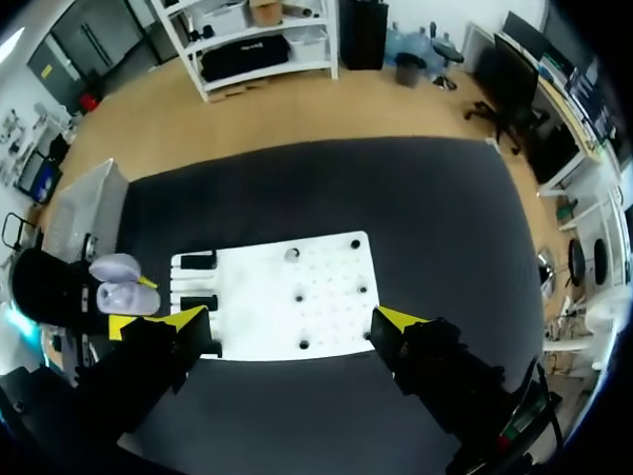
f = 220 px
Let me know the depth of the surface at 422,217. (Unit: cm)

31.3

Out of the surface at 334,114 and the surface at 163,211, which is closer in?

surface at 163,211

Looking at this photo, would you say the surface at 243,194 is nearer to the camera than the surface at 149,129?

Yes.

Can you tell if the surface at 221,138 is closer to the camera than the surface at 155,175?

No.

